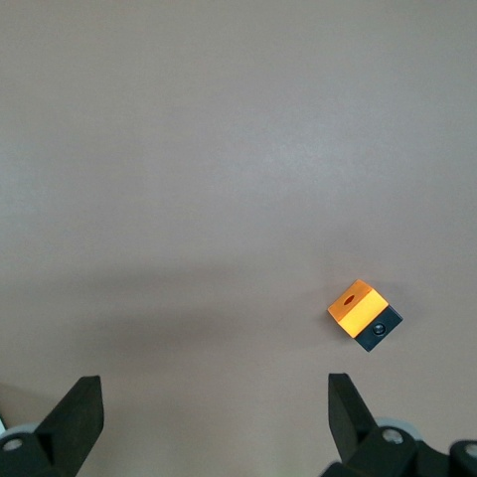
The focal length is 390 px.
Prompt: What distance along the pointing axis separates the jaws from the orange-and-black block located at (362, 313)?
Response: 381 millimeters

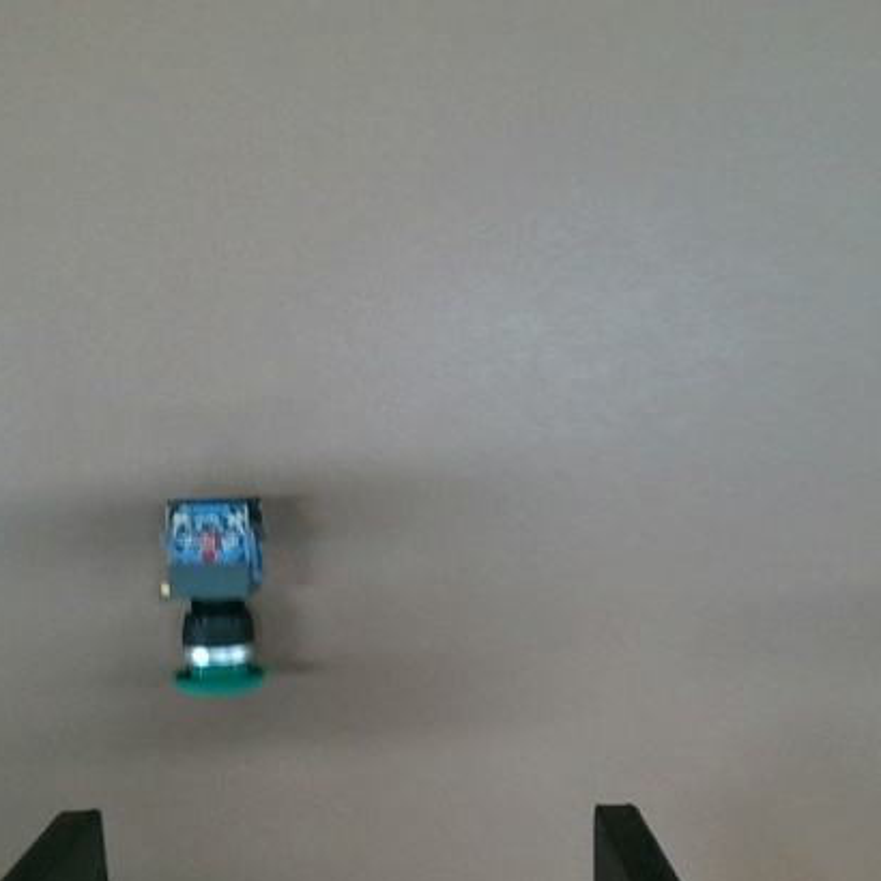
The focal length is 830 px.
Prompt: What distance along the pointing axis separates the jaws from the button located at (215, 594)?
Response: 168 millimeters

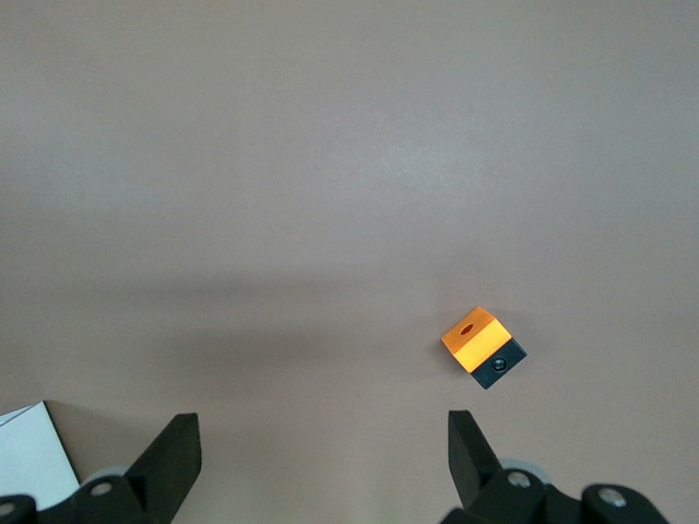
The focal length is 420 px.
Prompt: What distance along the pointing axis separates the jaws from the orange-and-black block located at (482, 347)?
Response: 362 millimeters

